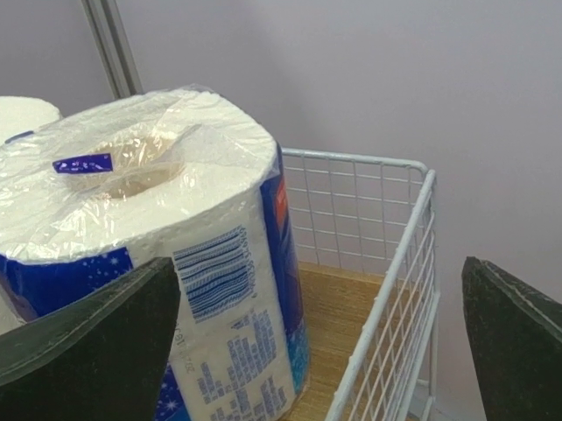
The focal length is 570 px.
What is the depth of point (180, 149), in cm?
19.4
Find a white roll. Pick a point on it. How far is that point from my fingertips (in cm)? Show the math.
Where the fingertips would meet: at (318, 272), depth ≈ 14.9 cm
White roll: at (143, 181), depth ≈ 17.9 cm
Forward = object depth − fingertip depth = 17.9 − 14.9 = 3.0 cm
Right of the fingertips ≈ -5.6 cm
Down from the fingertips ≈ -2.5 cm
Distance = √(forward² + right² + down²) = √(3.0² + (-5.6)² + (-2.5)²) = 6.8 cm
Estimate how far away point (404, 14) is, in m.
0.441
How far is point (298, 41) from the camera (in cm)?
53.2
